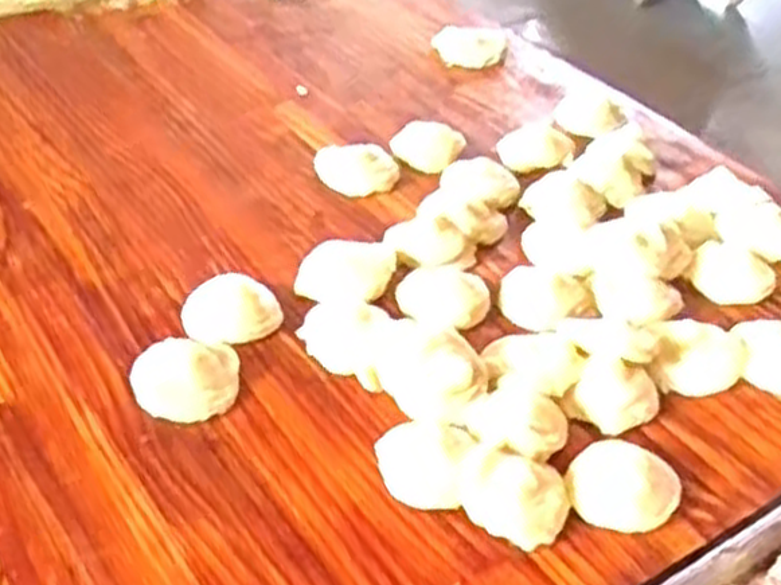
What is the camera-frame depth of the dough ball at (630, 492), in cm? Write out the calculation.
Opposite edges: (566, 486), (682, 486)
Physical size parallel to the image plane ≈ 8.8 cm
Size in pixels = 682 − 566 = 116 px
Focal length ≈ 1010 px
Distance from the camera = focal length × physical size ÷ size in pixels = 1010 × 8.8 ÷ 116 = 76.6 cm
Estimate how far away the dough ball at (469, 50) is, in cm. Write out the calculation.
Opposite edges: (430, 44), (507, 47)
Physical size parallel to the image plane ≈ 10.4 cm
Size in pixels = √((507 − 430)² + (47 − 44)²) = 77 px
Distance from the camera = focal length × physical size ÷ size in pixels = 1010 × 10.4 ÷ 77 = 136.4 cm
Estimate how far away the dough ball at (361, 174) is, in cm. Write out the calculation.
Opposite edges: (315, 173), (400, 169)
Physical size parallel to the image plane ≈ 9.3 cm
Size in pixels = √((400 − 315)² + (173 − 169)²) = 85 px
Distance from the camera = focal length × physical size ÷ size in pixels = 1010 × 9.3 ÷ 85 = 110.5 cm
